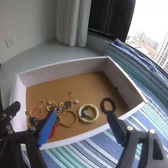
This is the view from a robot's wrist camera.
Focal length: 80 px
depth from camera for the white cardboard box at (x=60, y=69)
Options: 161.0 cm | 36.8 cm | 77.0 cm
36.8 cm
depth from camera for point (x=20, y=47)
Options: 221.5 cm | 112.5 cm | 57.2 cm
57.2 cm
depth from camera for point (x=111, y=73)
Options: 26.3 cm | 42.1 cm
42.1 cm
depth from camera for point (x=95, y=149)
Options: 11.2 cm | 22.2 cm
22.2 cm
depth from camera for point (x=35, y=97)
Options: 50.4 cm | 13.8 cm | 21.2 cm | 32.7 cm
32.7 cm
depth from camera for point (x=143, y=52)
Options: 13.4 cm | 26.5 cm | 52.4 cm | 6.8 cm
52.4 cm
